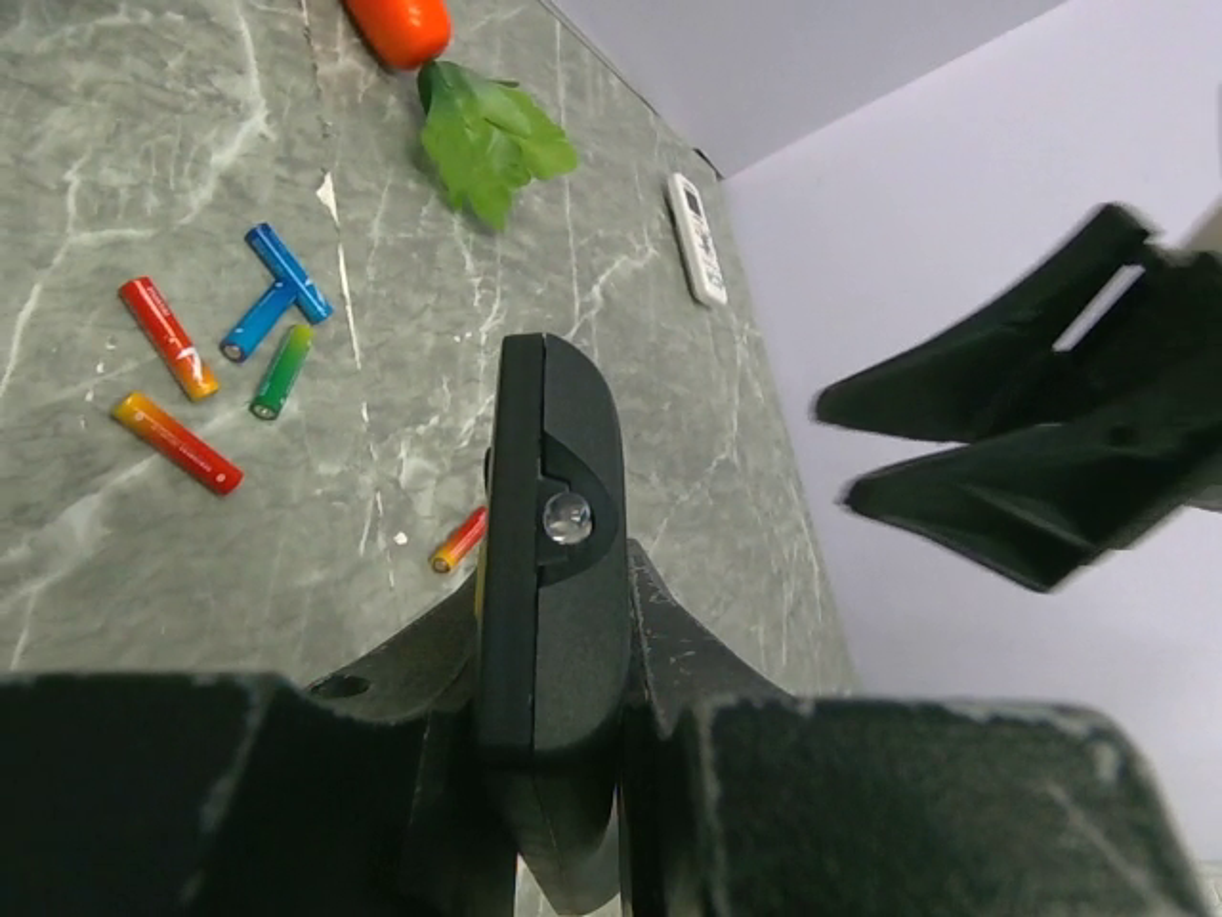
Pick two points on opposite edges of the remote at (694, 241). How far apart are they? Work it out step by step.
Physical size ~ 13.2 cm
Endpoints: (677, 175), (712, 304)
Size in pixels = sqrt((712 - 677)**2 + (304 - 175)**2) = 134 px
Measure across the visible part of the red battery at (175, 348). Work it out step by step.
Physical size ~ 4.4 cm
Endpoints: (131, 281), (207, 396)
Size in pixels = sqrt((207 - 131)**2 + (396 - 281)**2) = 138 px
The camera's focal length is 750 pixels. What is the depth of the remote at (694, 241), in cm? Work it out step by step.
Depth = focal length * physical size / size in pixels = 750 * 13.2 / 134 = 73.9 cm
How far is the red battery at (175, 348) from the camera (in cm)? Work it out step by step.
Depth = focal length * physical size / size in pixels = 750 * 4.4 / 138 = 23.9 cm
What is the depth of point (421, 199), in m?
0.40
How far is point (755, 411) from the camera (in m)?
0.77
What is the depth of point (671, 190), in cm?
71.6
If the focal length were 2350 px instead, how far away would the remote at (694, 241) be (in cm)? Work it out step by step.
Depth = focal length * physical size / size in pixels = 2350 * 13.2 / 134 = 231.5 cm
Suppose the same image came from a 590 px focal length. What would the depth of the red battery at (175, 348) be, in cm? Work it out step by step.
Depth = focal length * physical size / size in pixels = 590 * 4.4 / 138 = 18.8 cm
